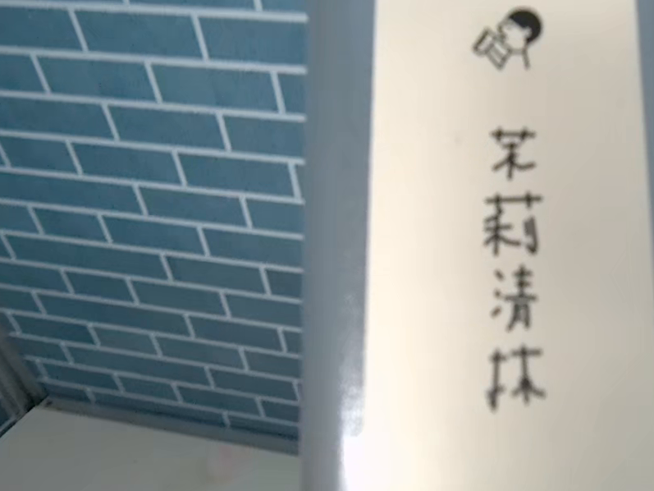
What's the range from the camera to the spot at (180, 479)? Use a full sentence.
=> The camera sees the spot at (180, 479) at a depth of 30.6 inches.
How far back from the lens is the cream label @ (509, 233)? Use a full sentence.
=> The camera sees the cream label @ (509, 233) at a depth of 2.6 inches.
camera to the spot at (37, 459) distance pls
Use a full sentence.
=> The camera is separated from the spot at (37, 459) by 33.9 inches.
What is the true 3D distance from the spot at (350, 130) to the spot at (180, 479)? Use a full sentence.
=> As the crow flies, the spot at (350, 130) to the spot at (180, 479) is 30.5 inches.
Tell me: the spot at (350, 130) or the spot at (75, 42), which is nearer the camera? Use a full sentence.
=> From the camera's viewpoint, the closer of the spot at (350, 130) and the spot at (75, 42) is the spot at (350, 130).
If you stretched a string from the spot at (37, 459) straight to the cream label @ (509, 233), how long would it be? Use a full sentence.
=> As the crow flies, the spot at (37, 459) to the cream label @ (509, 233) is 35.9 inches.
